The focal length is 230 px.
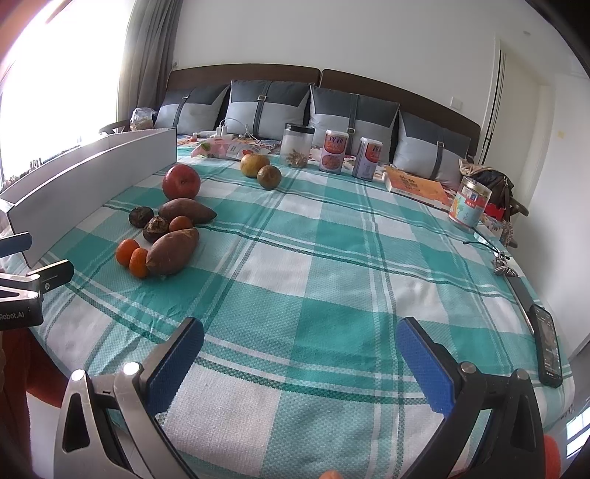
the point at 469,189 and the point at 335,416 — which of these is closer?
the point at 335,416

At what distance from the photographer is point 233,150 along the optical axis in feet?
1.84

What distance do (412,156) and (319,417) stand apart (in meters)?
1.47

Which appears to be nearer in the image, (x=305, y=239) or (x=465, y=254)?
(x=305, y=239)

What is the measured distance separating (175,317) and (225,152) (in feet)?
1.71

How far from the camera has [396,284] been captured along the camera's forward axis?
10.39 inches

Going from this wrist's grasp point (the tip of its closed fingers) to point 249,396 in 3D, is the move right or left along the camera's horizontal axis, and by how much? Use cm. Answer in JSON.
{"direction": "left", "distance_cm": 3.7}

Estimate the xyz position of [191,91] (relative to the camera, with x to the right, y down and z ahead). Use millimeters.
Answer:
(-787, -1185, 1214)

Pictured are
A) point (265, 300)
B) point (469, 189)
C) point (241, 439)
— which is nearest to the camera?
point (241, 439)

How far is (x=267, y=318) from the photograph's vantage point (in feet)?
0.65

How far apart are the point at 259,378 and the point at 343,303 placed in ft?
0.38

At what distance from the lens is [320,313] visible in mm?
214

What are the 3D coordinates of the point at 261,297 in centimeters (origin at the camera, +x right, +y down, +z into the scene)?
(-3.7, 4.3, 21.8)

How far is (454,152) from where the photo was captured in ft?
3.75

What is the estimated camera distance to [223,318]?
19.0 centimetres

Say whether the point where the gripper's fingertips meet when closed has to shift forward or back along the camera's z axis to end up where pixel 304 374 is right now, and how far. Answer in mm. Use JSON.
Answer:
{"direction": "forward", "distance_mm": 31}

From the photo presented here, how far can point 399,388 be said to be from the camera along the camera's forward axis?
15.3 centimetres

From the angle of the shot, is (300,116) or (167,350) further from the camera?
(300,116)

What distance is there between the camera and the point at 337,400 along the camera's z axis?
0.473 ft

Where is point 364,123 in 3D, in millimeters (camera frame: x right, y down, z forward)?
(407, -798, 1186)

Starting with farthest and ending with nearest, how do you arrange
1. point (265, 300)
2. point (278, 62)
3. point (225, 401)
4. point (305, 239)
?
point (278, 62) > point (305, 239) > point (265, 300) > point (225, 401)

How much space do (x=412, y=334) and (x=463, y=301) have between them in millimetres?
240

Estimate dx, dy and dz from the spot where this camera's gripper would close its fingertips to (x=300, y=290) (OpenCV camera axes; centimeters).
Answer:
(0.1, 0.2, 10.6)

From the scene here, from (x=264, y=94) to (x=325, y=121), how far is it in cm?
43.7

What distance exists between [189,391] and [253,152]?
0.61 meters

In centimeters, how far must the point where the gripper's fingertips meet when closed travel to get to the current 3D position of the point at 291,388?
6.8

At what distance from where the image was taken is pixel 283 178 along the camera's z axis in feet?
1.67
